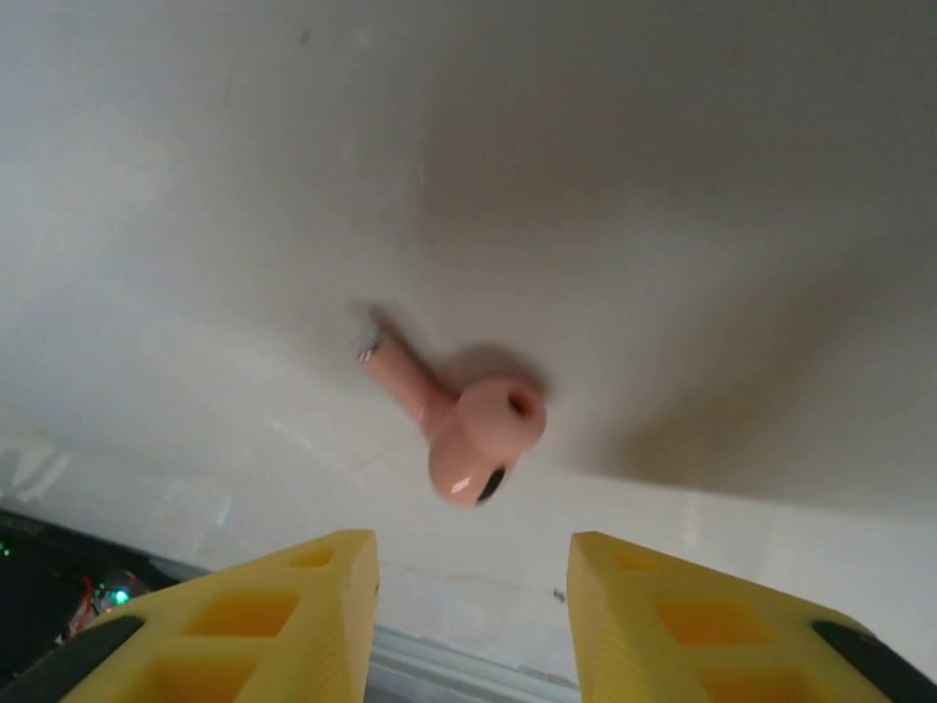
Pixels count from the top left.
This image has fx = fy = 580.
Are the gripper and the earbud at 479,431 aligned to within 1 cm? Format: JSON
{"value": false}
